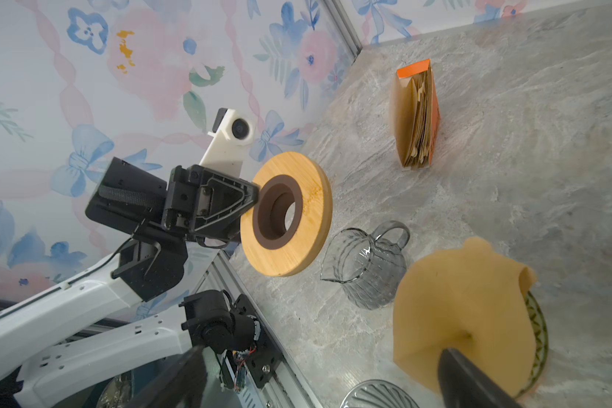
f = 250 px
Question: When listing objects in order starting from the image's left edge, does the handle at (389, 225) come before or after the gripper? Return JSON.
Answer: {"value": "after"}

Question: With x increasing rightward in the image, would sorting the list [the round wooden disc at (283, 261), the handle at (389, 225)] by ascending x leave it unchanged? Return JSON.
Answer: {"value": "yes"}

